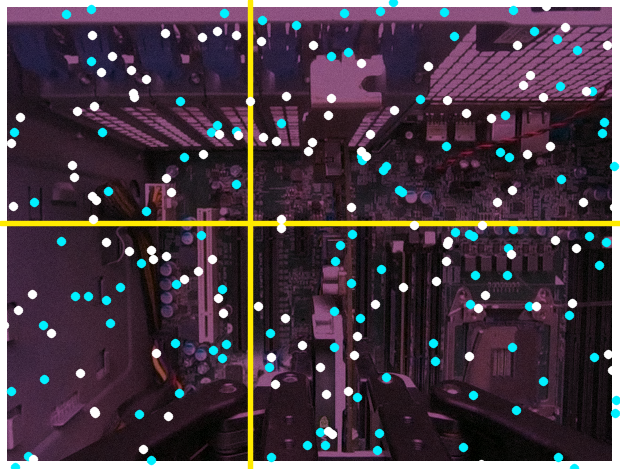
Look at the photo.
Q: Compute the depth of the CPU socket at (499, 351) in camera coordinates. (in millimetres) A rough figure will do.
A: around 250 millimeters
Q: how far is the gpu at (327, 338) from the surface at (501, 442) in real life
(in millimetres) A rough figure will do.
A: around 63 millimeters
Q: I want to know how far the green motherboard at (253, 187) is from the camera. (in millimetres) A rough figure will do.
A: around 244 millimeters
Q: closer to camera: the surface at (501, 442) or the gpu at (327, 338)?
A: the surface at (501, 442)
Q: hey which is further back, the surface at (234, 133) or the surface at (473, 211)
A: the surface at (473, 211)
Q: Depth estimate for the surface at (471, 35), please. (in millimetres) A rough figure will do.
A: around 132 millimeters
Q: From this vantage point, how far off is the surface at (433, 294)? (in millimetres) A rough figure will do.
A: around 246 millimeters
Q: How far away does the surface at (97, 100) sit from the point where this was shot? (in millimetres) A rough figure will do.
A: around 140 millimeters
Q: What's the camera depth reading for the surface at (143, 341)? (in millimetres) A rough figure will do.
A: around 238 millimeters
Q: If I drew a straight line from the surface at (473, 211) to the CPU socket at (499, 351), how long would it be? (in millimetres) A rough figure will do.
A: around 96 millimeters
